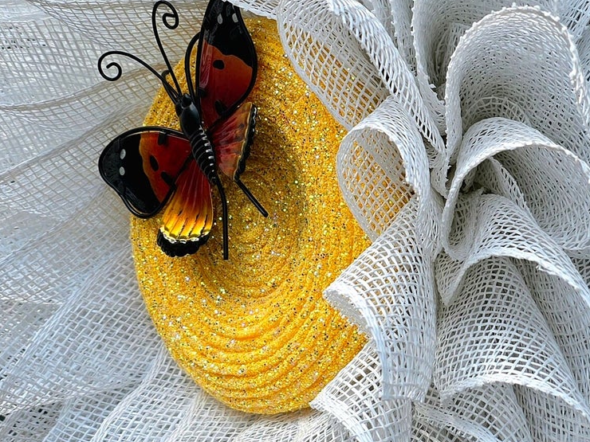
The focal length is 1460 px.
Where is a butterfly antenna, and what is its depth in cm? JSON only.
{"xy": [169, 23], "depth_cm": 66.1}
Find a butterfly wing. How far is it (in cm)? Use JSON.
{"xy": [224, 61], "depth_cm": 61.1}
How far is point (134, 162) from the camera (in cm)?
62.5
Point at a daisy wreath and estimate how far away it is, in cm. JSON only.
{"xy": [421, 174], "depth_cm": 54.2}
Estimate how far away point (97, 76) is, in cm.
69.4
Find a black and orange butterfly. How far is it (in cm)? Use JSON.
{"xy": [196, 138], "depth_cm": 61.3}
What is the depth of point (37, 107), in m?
0.683
